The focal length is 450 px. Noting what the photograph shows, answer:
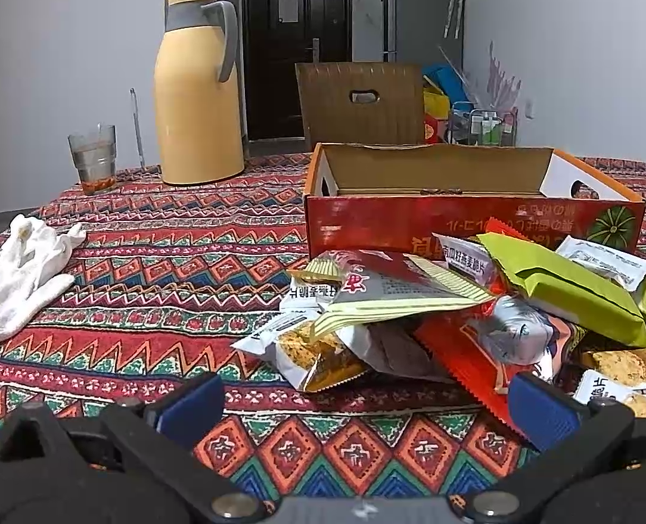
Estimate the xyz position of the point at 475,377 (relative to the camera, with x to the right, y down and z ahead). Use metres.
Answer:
(0.075, 0.058, 0.207)

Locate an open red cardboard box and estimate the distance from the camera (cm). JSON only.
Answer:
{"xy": [470, 220], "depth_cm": 35.8}

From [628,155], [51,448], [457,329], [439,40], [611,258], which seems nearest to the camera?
[51,448]

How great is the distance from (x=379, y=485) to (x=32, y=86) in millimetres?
3436

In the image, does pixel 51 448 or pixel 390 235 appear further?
pixel 390 235

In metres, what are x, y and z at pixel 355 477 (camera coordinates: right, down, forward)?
(0.014, 0.103, 0.196)

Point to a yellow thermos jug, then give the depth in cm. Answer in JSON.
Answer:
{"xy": [199, 89], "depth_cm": 61.6}

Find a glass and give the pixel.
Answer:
[93,158]

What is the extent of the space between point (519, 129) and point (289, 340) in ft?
7.017

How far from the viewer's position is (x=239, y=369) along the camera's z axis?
278 mm

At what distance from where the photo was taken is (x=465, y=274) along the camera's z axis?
320 millimetres

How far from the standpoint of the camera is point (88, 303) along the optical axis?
1.179 feet

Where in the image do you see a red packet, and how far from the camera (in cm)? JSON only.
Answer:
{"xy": [464, 351], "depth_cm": 20.9}

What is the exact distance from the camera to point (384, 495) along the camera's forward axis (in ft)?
0.609

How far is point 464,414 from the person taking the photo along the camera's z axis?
22.9 cm

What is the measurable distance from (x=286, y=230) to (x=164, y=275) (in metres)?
0.143

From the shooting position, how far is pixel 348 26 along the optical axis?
4383mm

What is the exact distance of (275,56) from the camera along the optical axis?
453.7 centimetres

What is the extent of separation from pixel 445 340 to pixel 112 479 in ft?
0.582

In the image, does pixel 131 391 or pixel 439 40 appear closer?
pixel 131 391

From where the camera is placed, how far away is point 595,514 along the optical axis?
47 mm

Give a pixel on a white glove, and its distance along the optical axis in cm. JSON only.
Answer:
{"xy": [5, 292], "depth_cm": 35.3}
